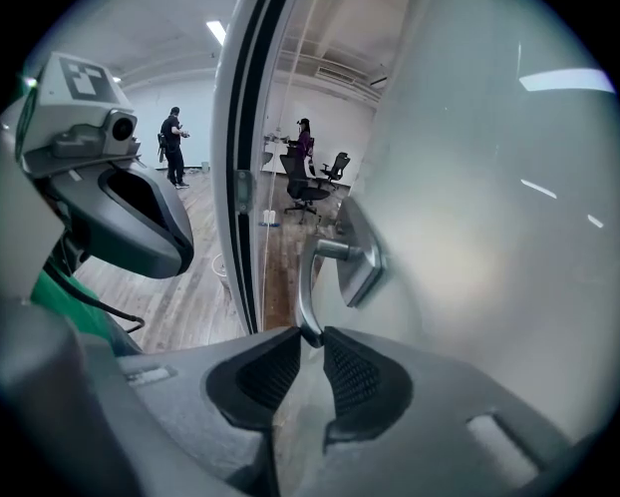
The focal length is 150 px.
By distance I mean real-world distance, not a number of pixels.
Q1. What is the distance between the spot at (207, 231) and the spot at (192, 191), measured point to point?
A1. around 1.64 m

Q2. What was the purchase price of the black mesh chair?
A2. Cannot be determined from the photo

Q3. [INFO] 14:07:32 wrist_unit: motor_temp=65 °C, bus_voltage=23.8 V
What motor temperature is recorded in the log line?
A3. The recorded motor temperature is 65 °C.

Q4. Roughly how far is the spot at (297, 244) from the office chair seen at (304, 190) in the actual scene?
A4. around 0.81 m

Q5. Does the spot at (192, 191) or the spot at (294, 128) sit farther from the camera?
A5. the spot at (294, 128)

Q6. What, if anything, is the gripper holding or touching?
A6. The end of a metal door handle

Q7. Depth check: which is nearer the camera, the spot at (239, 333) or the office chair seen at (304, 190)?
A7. the spot at (239, 333)

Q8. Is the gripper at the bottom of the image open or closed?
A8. The gripper appears to be nearly closed, with its fingertips close together.

